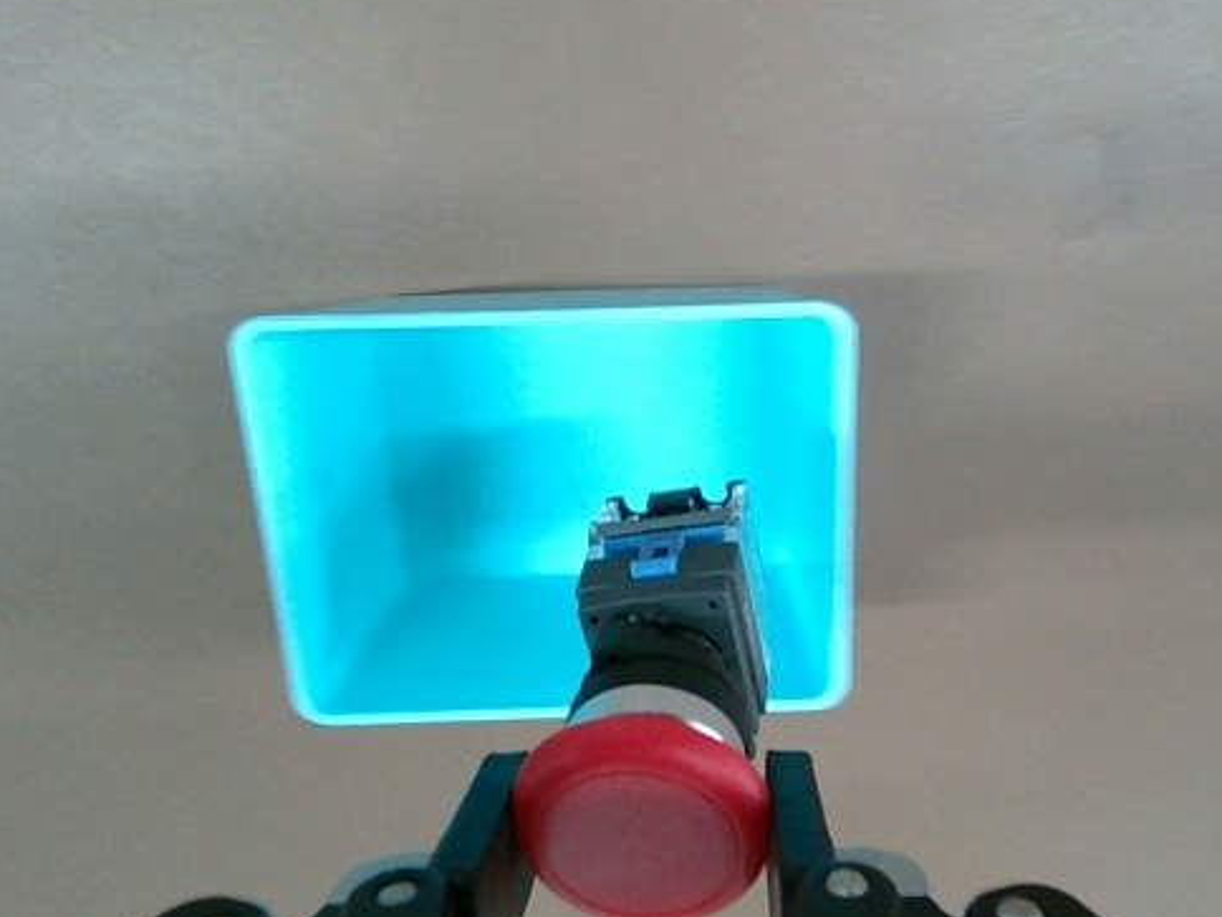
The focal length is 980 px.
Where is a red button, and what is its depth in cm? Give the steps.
Position in the image: (642, 817)
Opposite edges: (516, 818), (768, 818)
Span in the image = 768 - 516 = 252 px
Physical span ≈ 3.5 cm
Depth = focal length * physical span / span in the image = 980 * 3.5 / 252 = 13.6 cm
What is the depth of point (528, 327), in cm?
29.3
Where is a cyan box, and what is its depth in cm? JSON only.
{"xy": [440, 440], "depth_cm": 30.3}
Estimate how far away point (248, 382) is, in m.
0.225
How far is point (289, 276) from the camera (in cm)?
28.8
